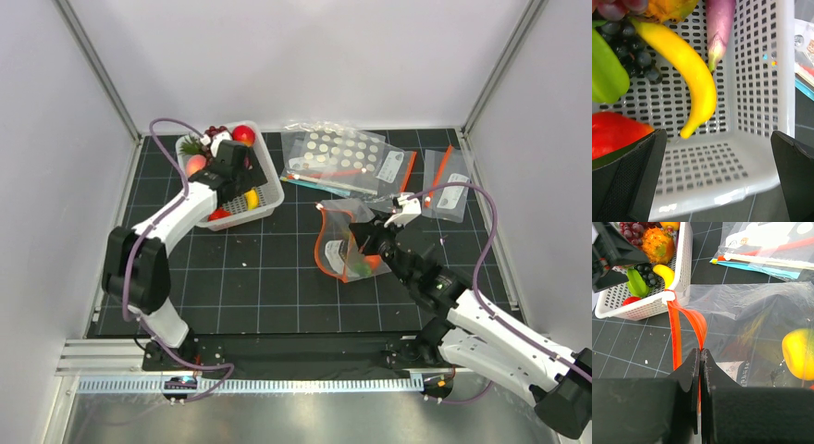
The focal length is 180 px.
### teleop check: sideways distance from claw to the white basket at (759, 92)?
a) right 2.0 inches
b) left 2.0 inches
a)

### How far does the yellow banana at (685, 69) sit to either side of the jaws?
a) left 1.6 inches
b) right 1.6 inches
a)

